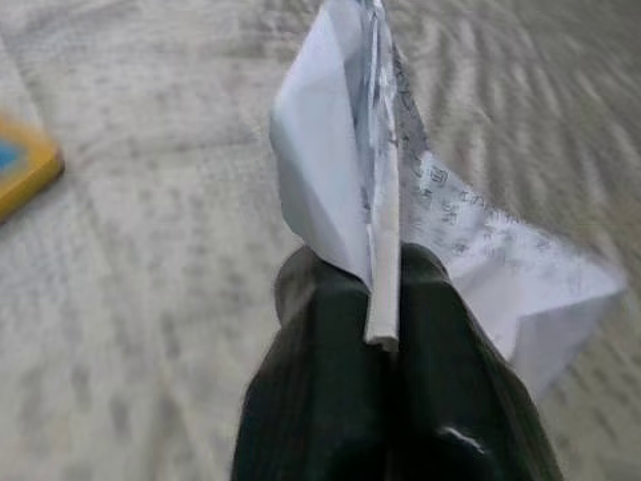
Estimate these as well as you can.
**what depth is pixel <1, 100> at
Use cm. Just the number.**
25.8

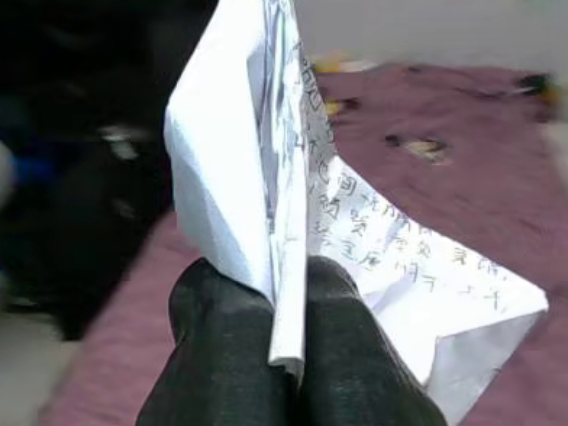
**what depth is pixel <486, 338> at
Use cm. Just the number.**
13.1

